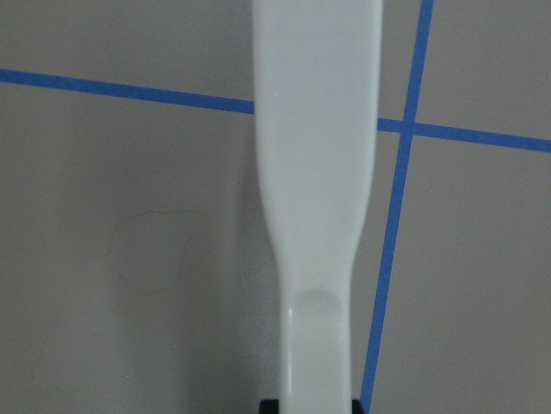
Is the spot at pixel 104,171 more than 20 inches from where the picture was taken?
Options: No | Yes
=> No
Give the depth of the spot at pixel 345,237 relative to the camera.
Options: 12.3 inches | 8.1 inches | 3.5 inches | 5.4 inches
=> 5.4 inches
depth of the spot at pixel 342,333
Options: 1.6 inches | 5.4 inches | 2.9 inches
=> 5.4 inches
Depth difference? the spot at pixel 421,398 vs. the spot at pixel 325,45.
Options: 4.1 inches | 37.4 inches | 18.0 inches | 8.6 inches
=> 8.6 inches
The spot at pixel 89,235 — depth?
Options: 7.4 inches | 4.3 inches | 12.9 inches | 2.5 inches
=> 12.9 inches
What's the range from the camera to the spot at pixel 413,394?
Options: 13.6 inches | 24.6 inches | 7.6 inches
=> 13.6 inches
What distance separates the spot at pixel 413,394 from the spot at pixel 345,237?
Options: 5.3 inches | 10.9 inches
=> 10.9 inches
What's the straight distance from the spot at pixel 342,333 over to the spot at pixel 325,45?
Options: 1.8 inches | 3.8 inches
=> 3.8 inches
